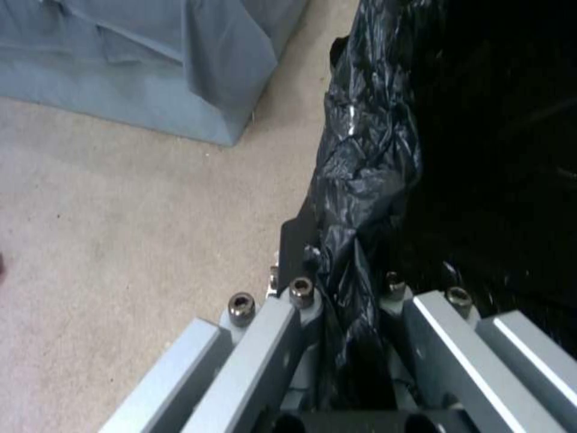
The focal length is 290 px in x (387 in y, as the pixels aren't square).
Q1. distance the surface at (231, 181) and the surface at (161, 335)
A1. The real-world distance between the surface at (231, 181) and the surface at (161, 335) is approximately 10.2 inches.

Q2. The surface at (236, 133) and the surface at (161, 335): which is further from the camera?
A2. Measured from the camera, the farther of the surface at (236, 133) and the surface at (161, 335) is the surface at (236, 133).

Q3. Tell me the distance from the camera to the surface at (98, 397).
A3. The distance from the camera to the surface at (98, 397) is 18.8 inches.

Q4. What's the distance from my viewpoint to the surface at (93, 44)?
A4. The range from the camera to the surface at (93, 44) is 21.9 inches.

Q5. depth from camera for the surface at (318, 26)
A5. The depth of the surface at (318, 26) is 31.3 inches.

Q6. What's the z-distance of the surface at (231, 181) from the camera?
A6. The camera sees the surface at (231, 181) at a depth of 24.4 inches.

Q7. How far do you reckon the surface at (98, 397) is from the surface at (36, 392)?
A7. The surface at (36, 392) lies at a distance from the surface at (98, 397) of about 5.0 inches.

